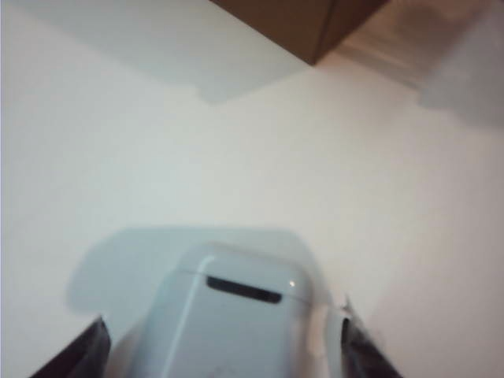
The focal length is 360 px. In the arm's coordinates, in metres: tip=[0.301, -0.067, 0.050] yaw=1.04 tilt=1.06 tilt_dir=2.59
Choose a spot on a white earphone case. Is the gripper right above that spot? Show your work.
White earphone case: pixel (224, 323)
Spot straight below the gripper: (224, 338)
Offset right in the image ≈ 0.000 m
Offset up in the image ≈ 0.004 m
Image right, in the arm's axes = (cos(yaw), sin(yaw)) = (cos(1.04), sin(1.04)) = (0.506, 0.862)
Image up, in the arm's axes = (-sin(yaw), cos(yaw)) = (-0.862, 0.506)
Move = offset right × image right + offset up × image up = 0.000 × (0.506, 0.862) + 0.004 × (-0.862, 0.506) = (-0.003, 0.002) m
Target = tip + move = (0.301, -0.067) + (-0.003, 0.002) = (0.298, -0.065) m
Distance to move = √((-0.003)² + 0.002²) = 0.004 m
Lined up (within 0.02 m)? 0.004 < 0.02, so yes
